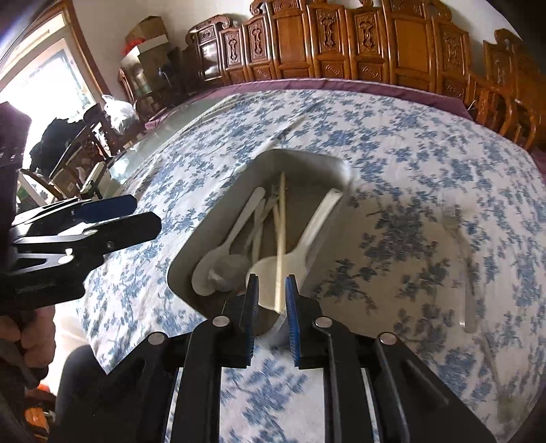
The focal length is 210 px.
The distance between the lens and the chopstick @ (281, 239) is 21.5 centimetres.
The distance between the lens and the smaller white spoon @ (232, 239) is 24.2 centimetres.
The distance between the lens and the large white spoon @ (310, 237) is 20.6 centimetres.
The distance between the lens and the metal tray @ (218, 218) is 22.5 centimetres.
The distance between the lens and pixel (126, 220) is 10.3 centimetres.
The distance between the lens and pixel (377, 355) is 5.9 centimetres.
